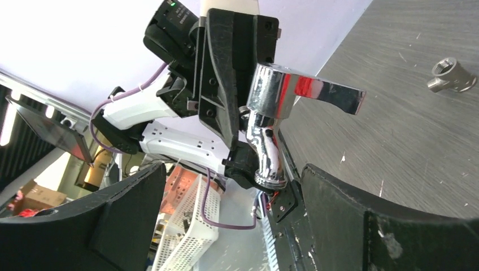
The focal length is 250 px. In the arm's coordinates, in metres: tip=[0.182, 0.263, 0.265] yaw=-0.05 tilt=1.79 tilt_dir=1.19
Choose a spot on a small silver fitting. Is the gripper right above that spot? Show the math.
Small silver fitting: pixel (453, 78)
Going straight down, the gripper lands: below the picture
Gap right in the picture ~ 0.160 m
Gap up in the picture ~ 0.169 m
Picture right, in the arm's axes = (cos(yaw), sin(yaw)) = (cos(-0.05), sin(-0.05)) = (0.999, -0.050)
Picture up, in the arm's axes = (-sin(yaw), cos(yaw)) = (0.050, 0.999)
Move = gap right * picture right + gap up * picture up = 0.160 * (0.999, -0.050) + 0.169 * (0.050, 0.999) = (0.168, 0.161) m
Goal = tip + move = (0.182, 0.263) + (0.168, 0.161) = (0.350, 0.424) m
Distance to move = sqrt(0.168**2 + 0.161**2) = 0.233 m
Lined up (within 0.02 m)? 0.233 >= 0.02, so no
